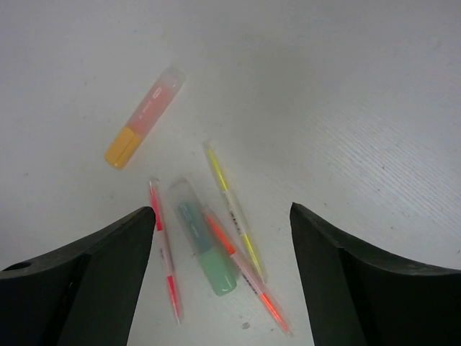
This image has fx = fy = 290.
How far must the arm move sideways so the gripper is aligned with the green marker at (183,200)? Roughly is fine.
Answer:
5cm to the left
how far ahead along the gripper direction is the orange marker at (253,280)
Roughly is fine.
Answer:
approx. 2cm
Checking alignment with the orange marker at (253,280): does the arm go left or right?
Answer:
right
Work out how far the gripper fingertips are from the thin yellow pen at (234,208). Roughly is fine.
Answer:
approx. 14cm
